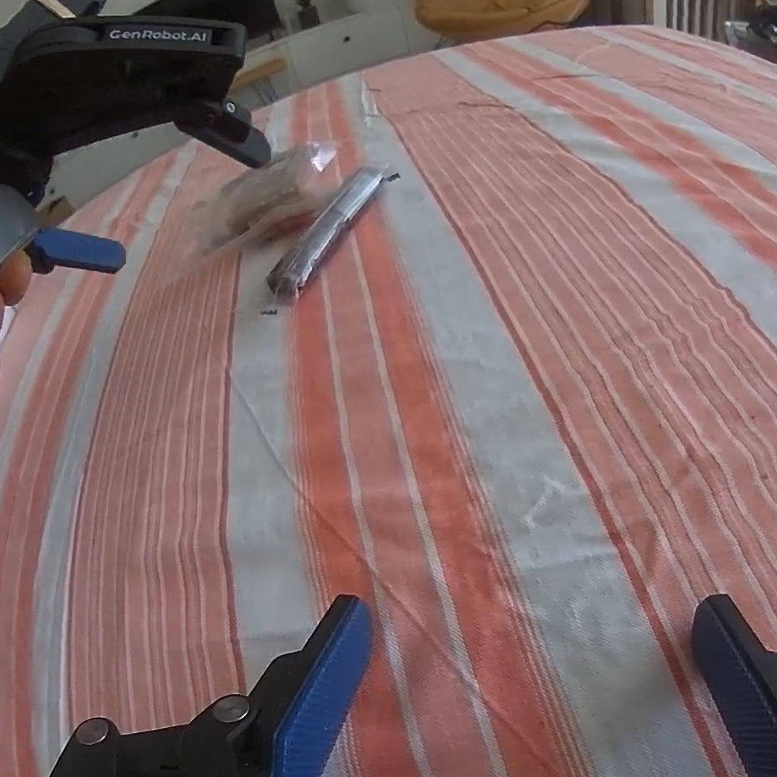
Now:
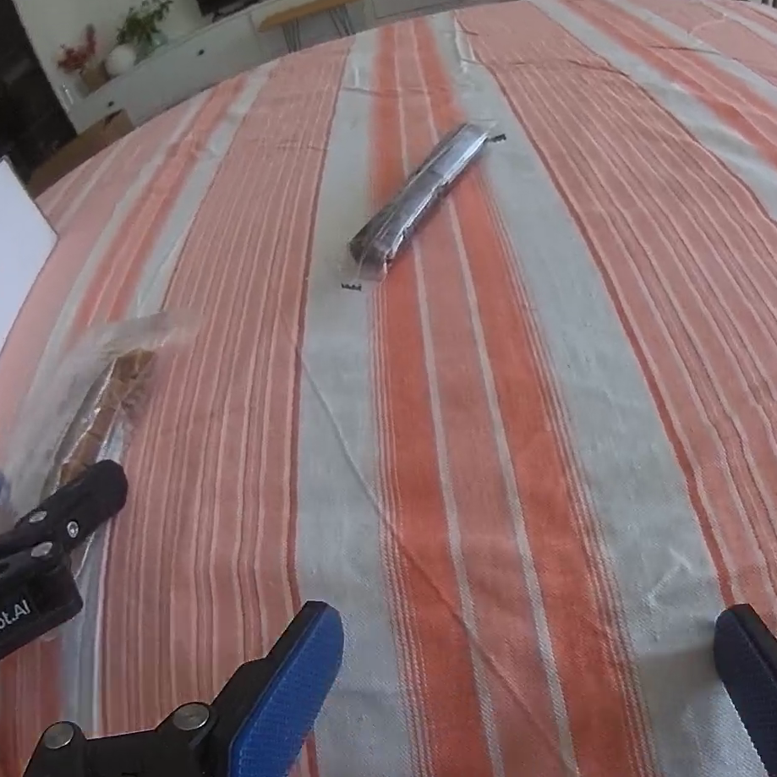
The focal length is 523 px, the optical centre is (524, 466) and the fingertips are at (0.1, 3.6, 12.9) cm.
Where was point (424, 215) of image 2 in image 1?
[329, 248]
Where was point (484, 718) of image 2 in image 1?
[387, 643]
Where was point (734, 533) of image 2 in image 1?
[602, 456]
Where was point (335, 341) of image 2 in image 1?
[257, 359]
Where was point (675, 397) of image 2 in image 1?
[542, 356]
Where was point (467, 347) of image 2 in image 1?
[365, 346]
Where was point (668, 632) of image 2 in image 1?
[547, 547]
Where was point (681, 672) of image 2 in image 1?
[563, 581]
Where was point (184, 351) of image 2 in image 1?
[134, 386]
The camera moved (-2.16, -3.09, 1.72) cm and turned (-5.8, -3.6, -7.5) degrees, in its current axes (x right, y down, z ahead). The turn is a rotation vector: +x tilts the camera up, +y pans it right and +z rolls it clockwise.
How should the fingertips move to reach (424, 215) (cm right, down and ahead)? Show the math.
Match in image 1: (329, 248)
Lens distortion: too large to triangulate
Depth ≈ 19.4 cm
Right of the camera ≈ -4.1 cm
Down from the camera ≈ -10.3 cm
Offset = (right, down, depth) - fingertips = (-4.1, -10.3, 19.4) - (0.1, 3.6, 12.9) = (-4.2, -13.9, 6.5) cm
Between the fingers? no
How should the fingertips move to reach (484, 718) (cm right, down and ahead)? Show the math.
Match in image 1: (387, 643)
Lens distortion: too large to triangulate
Depth ≈ 11.1 cm
Right of the camera ≈ -0.9 cm
Down from the camera ≈ 5.8 cm
Offset = (right, down, depth) - fingertips = (-0.9, 5.8, 11.1) - (0.1, 3.6, 12.9) = (-1.0, 2.2, -1.8) cm
Between the fingers? maybe
